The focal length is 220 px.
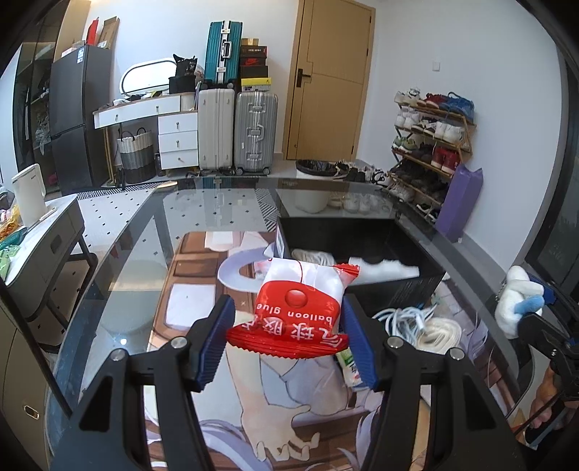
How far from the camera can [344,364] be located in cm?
16.8

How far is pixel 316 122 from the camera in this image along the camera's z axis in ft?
7.02

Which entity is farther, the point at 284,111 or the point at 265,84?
the point at 284,111

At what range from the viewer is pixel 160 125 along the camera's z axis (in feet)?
4.56

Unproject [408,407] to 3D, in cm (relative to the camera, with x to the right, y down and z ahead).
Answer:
(3.4, 4.7, 4.3)

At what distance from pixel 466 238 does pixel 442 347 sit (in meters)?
1.56

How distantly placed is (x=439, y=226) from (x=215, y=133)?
5.880 feet

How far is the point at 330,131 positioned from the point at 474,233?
5.890 ft

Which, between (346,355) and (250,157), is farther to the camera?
(250,157)

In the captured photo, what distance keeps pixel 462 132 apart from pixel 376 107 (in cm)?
123.9

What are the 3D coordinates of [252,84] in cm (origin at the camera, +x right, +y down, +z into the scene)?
(-29.4, -127.4, 147.0)

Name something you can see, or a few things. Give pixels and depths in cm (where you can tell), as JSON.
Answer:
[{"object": "coiled white cable", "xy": [402, 318]}, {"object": "printed mat", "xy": [202, 290], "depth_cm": 24.2}, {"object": "green packet", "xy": [349, 366]}, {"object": "black box", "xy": [398, 290], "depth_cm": 19.2}]

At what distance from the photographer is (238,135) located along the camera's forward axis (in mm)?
1622

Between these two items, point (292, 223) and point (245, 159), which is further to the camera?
point (245, 159)

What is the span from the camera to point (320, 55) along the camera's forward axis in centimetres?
167.5

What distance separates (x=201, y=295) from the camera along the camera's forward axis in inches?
9.25

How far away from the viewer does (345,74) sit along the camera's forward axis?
6.057ft

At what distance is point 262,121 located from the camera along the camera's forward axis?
1582 millimetres
